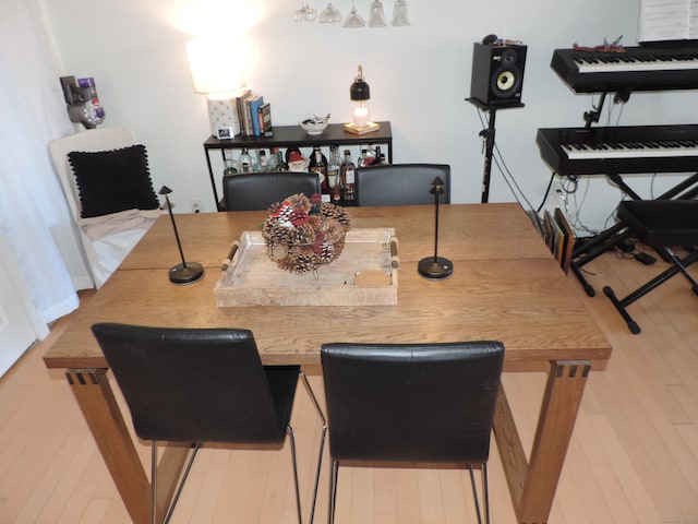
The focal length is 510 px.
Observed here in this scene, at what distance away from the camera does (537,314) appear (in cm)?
155

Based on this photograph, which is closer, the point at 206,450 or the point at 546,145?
the point at 206,450

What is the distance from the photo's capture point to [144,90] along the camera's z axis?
321 cm

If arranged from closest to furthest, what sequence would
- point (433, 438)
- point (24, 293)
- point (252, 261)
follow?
1. point (433, 438)
2. point (252, 261)
3. point (24, 293)

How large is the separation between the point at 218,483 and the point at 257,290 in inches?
35.8

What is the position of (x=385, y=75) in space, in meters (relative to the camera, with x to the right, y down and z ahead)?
(0.22, -1.14, 3.12)

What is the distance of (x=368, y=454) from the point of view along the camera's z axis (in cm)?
148

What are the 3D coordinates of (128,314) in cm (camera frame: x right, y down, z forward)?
(-72, 17, 165)

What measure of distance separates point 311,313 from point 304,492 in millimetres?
817

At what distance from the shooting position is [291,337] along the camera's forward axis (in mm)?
1506

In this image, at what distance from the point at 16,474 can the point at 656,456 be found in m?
2.60

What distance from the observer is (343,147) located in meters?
3.40

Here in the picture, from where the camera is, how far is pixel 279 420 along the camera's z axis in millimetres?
1622

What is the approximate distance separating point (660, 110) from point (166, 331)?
10.6 feet

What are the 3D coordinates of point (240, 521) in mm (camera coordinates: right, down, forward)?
(-400, 955, 1876)

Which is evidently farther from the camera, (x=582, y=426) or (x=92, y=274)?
(x=92, y=274)

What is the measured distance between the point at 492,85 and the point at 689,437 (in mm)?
1923

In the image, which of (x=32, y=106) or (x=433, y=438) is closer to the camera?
(x=433, y=438)

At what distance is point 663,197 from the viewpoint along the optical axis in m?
3.11

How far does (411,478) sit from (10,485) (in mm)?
1621

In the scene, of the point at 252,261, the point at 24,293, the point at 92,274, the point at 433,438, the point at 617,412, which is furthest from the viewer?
the point at 92,274

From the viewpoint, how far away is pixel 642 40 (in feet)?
9.11

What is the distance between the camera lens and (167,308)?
1662 mm
